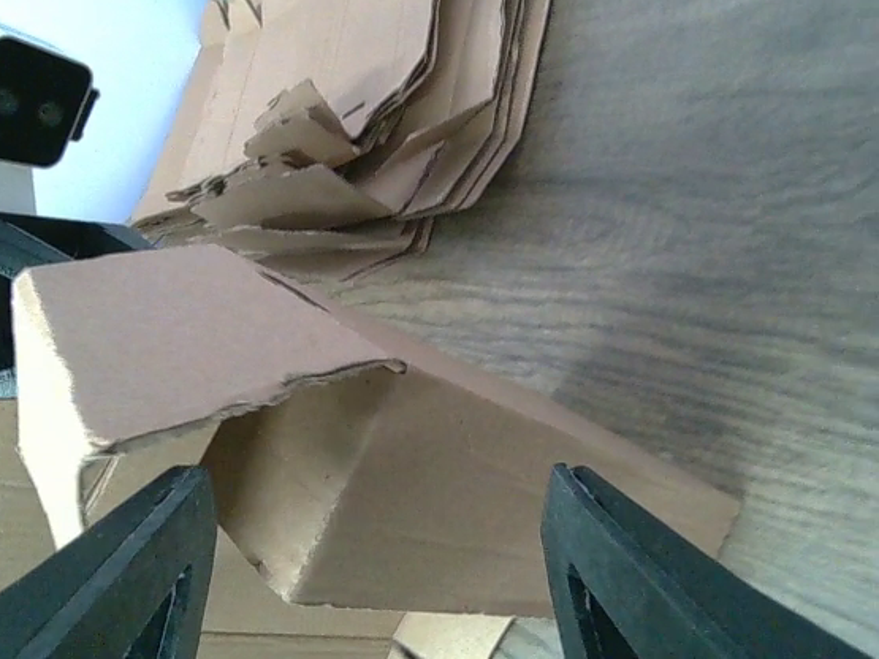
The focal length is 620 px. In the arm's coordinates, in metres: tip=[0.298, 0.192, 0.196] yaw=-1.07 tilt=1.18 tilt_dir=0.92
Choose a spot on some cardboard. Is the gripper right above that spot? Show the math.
Cardboard: at (406, 460)
Spot straight below the gripper: (768, 595)
Gap right in the picture ≈ -0.009 m
Gap up in the picture ≈ 0.012 m
Picture right, in the arm's axes = (cos(yaw), sin(yaw)) = (cos(-1.07), sin(-1.07)) = (0.480, -0.877)
Picture up, in the arm's axes = (-sin(yaw), cos(yaw)) = (0.877, 0.480)
Move = gap right × picture right + gap up × picture up = -0.009 × (0.480, -0.877) + 0.012 × (0.877, 0.480) = (0.006, 0.014) m
New position = tip + move = (0.298, 0.192) + (0.006, 0.014) = (0.304, 0.206) m
Distance to move = √(0.006² + 0.014²) = 0.015 m
Lined up (within 0.02 m)? 0.015 < 0.02, so yes
